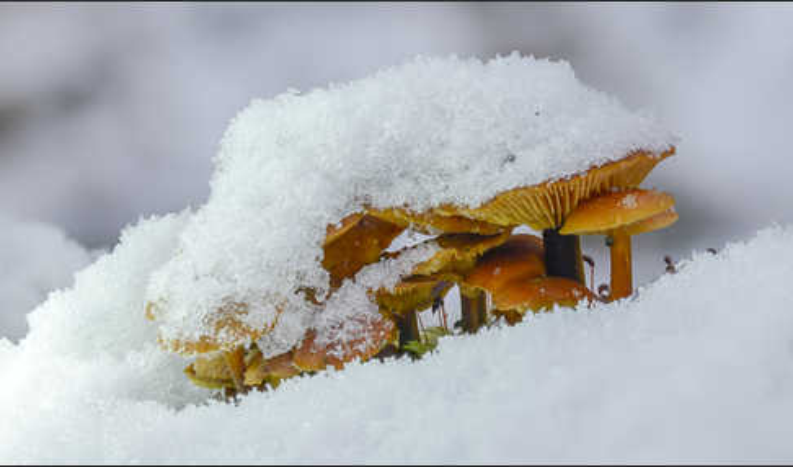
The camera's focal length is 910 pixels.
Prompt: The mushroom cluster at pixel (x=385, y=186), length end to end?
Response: That's around 5 inches.

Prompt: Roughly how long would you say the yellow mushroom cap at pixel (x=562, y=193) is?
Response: Estimated 2 inches.

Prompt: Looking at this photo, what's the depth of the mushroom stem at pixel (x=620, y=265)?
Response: Maybe 8 inches.

